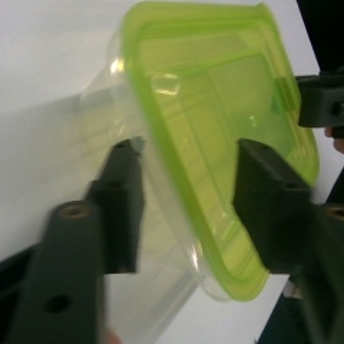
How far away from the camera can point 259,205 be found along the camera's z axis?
0.286ft

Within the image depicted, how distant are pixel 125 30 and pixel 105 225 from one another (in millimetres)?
55

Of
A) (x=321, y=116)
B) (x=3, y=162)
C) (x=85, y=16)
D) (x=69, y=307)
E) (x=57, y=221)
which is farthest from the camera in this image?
(x=321, y=116)

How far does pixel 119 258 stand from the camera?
0.081 meters

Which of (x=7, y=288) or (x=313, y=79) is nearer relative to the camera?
(x=7, y=288)

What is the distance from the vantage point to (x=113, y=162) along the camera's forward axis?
9.0 cm

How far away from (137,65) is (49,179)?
0.188 feet

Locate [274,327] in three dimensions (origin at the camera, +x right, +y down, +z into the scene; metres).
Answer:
(0.071, 0.107, 0.214)

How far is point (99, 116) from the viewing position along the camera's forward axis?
14.1cm

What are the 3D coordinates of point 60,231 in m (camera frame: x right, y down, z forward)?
(-0.024, 0.013, 0.066)

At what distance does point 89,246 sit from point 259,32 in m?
0.170

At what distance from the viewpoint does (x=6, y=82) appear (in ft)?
0.367

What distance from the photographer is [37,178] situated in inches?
4.46

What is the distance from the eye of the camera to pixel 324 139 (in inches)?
16.10

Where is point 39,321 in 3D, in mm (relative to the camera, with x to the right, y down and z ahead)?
(-20, 22, 46)

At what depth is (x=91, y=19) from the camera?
0.150 meters

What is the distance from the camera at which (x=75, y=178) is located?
125 millimetres

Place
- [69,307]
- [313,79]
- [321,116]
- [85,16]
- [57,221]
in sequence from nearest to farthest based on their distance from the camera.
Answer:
[69,307], [57,221], [85,16], [321,116], [313,79]

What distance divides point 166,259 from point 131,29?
107 millimetres

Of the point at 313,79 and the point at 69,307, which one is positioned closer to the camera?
the point at 69,307

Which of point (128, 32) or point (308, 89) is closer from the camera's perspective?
point (128, 32)

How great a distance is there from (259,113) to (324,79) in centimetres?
8.0
